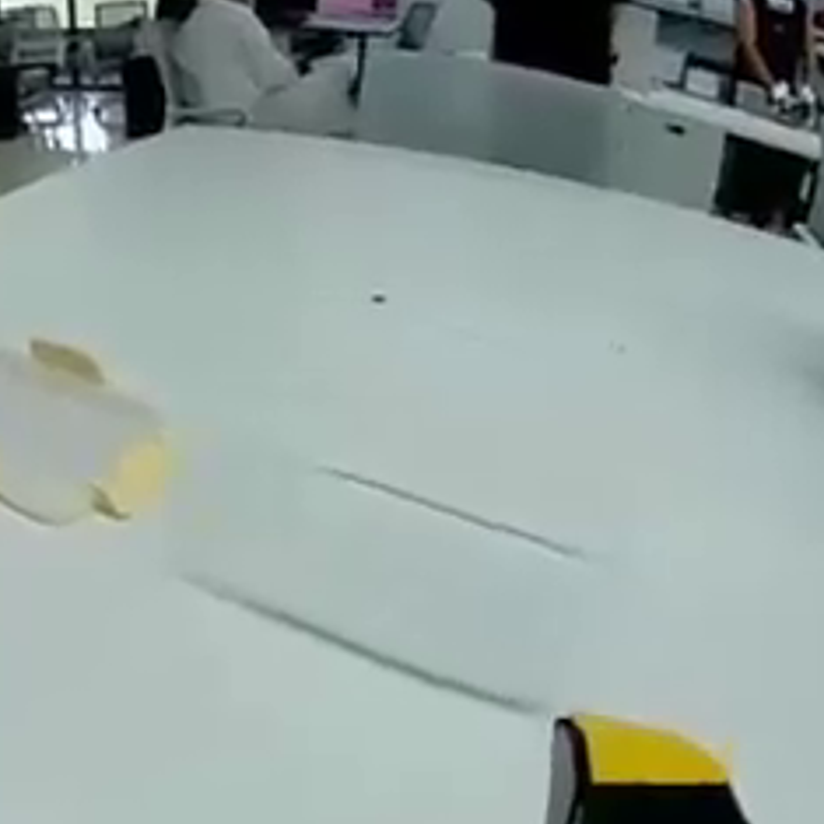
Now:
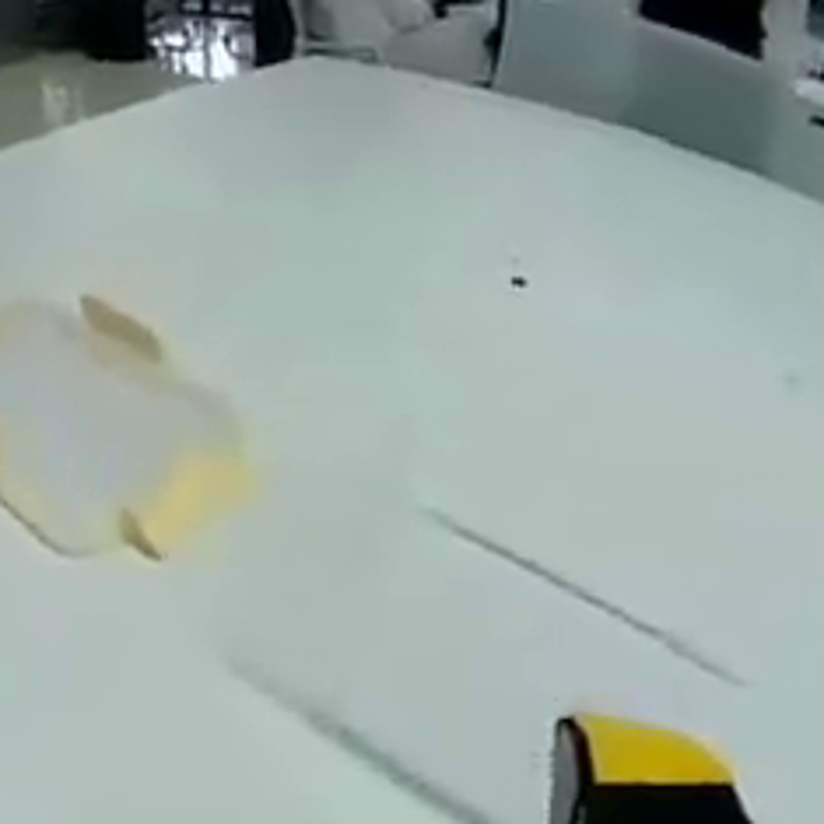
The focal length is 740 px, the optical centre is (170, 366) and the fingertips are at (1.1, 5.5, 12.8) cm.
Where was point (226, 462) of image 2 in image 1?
[162, 449]
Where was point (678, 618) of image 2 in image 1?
[564, 529]
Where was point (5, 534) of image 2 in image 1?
out of view
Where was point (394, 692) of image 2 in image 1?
[332, 592]
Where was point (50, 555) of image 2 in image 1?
[36, 527]
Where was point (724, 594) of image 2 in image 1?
[598, 511]
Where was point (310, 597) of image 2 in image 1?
[249, 533]
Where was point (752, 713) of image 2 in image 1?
[636, 591]
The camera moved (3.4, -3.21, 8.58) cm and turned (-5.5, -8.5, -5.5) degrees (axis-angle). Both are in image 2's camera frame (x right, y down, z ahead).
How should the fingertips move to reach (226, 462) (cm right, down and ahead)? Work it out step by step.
Match in image 1: (162, 449)
Lens distortion: small
Corrected for the turn = (162, 449) rotated by (5.5, 8.5, 5.5) degrees = (267, 382)
Parallax in y = 382 - 462 = -80 px
Pixels from centre = 382 - 366 = 16 px
Depth = (focal length * move down - pixels from centre * move ahead) / parallax = (740 * (-3.21) - 16 * 8.58) / (-80) = (-2375.4 - 137.28) / (-80) = -2512.68 / (-80) = 31.4 cm
Right of the camera = (x - centre x) * depth / focal length = (226 - 170) * 31.4 / 740 = 2.4 cm
Down from the camera = (y - centre y) * depth / focal length = (462 - 366) * 31.4 / 740 = 4.1 cm
From the fingertips = (right, down, depth) - fingertips = (2.4, 4.1, 31.4) - (1.1, 5.5, 12.8) = (1.3, -1.4, 18.6) cm
Between the fingers? no
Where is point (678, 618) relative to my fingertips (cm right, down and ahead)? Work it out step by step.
Match in image 1: (564, 529)
Lens distortion: too large to triangulate
Depth ~ 23.3 cm
Right of the camera ~ 20.4 cm
Down from the camera ~ 10.2 cm
From the fingertips = (right, down, depth) - fingertips = (20.4, 10.2, 23.3) - (1.1, 5.5, 12.8) = (19.3, 4.7, 10.5) cm
Between the fingers? no
